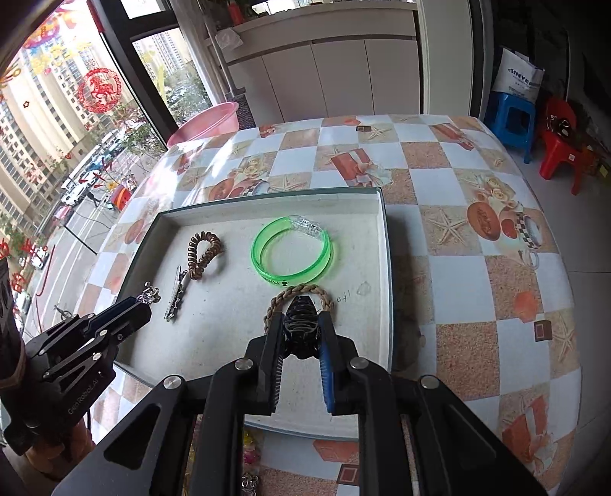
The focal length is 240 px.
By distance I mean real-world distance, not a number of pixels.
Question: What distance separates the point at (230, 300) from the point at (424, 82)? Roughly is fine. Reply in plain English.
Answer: Best guess: 1450 mm.

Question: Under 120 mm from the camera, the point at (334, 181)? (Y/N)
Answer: N

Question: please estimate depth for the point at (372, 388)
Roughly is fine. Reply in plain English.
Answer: About 64 mm.

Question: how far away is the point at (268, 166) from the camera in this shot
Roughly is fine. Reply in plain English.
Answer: The depth is 330 mm.

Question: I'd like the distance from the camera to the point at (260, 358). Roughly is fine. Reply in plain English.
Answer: 84 mm.

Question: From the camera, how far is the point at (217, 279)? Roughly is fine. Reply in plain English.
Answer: Approximately 235 mm.

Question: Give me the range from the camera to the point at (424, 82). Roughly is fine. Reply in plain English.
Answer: Estimated at 889 mm.

